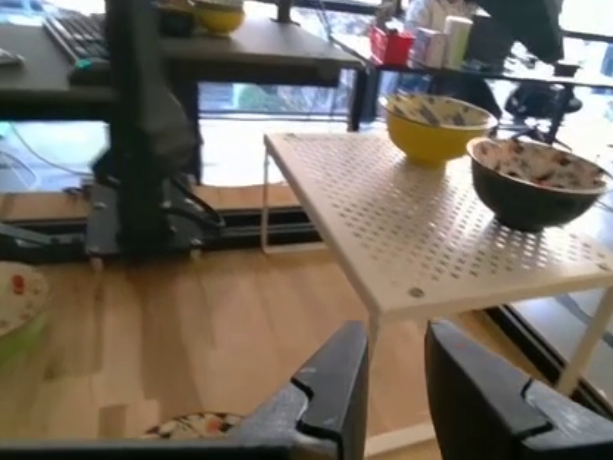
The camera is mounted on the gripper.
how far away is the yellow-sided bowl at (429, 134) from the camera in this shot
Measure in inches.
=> 18.4
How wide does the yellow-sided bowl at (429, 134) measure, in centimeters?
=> 9.6
